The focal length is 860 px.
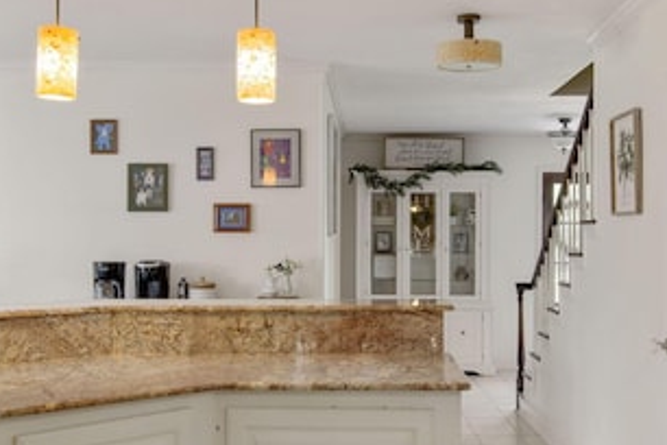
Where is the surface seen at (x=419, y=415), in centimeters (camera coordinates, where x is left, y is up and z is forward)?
(-24, -53, 235)

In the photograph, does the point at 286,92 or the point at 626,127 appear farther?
the point at 286,92

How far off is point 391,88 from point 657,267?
333 centimetres

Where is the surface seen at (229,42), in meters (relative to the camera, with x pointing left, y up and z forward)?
(0.63, 1.09, 5.26)

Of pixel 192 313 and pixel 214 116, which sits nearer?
pixel 192 313

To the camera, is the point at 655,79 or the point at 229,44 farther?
the point at 229,44

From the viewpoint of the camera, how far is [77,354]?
113 inches

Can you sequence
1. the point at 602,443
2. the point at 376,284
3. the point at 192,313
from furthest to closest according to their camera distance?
1. the point at 376,284
2. the point at 602,443
3. the point at 192,313

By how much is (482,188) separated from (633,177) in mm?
5001

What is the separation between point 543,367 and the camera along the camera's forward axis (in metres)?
6.00

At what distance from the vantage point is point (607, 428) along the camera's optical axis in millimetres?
4452

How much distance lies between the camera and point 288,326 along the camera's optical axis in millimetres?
2932

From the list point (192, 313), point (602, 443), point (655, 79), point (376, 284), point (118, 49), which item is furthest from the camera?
point (376, 284)

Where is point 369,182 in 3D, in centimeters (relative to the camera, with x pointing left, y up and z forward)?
(-38, 42, 891)

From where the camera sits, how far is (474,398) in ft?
24.3

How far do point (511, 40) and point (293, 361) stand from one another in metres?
2.98

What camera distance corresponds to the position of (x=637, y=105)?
13.3 ft

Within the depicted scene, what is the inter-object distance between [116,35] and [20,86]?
1.20 metres

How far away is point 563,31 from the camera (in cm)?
480

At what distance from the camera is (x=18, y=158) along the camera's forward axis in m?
5.96

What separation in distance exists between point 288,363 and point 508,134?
684 cm

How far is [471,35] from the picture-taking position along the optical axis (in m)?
4.60

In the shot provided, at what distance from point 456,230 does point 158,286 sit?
4.04 m
